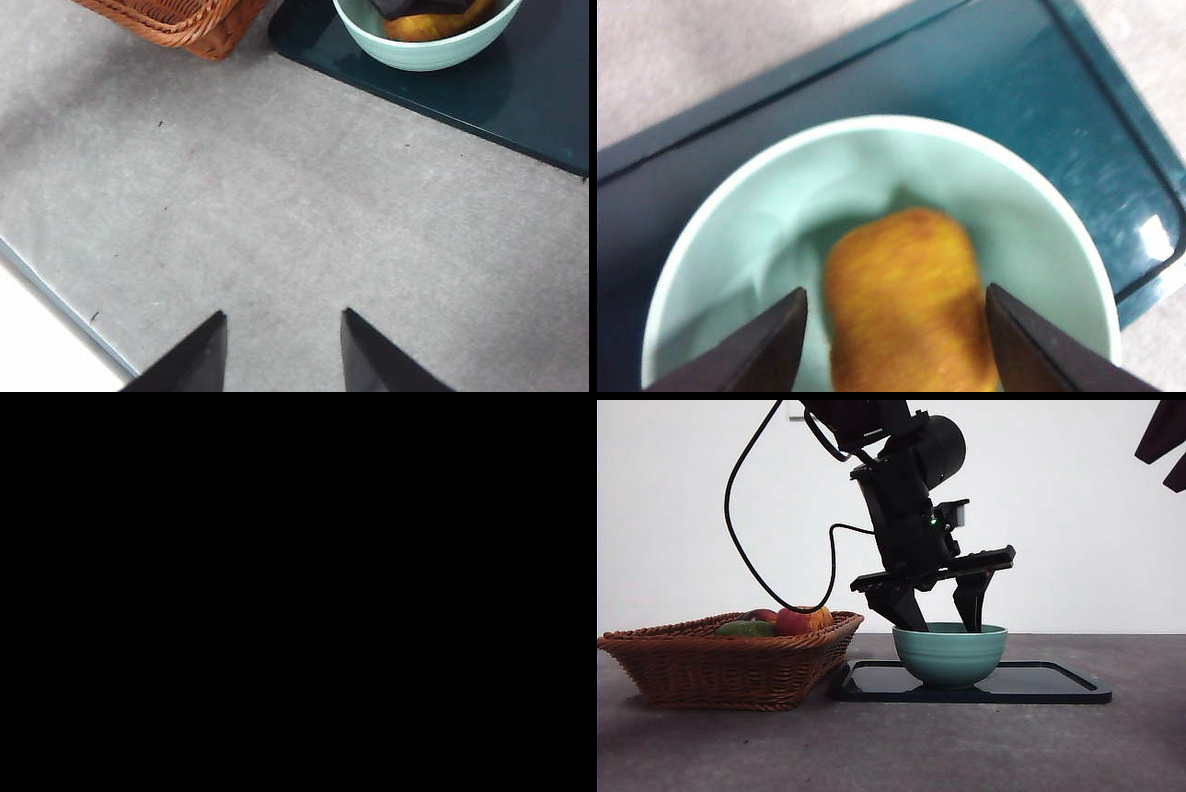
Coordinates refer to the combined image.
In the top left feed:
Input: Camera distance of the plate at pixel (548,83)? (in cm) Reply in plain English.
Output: About 29.0 cm from the camera.
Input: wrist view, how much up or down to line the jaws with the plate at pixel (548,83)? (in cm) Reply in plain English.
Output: A correction of 4.4 cm up.
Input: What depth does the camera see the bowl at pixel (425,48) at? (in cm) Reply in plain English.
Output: I'd estimate 26.1 cm.
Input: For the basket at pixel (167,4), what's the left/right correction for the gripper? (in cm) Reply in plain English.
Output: About 10.2 cm to the left, I think.
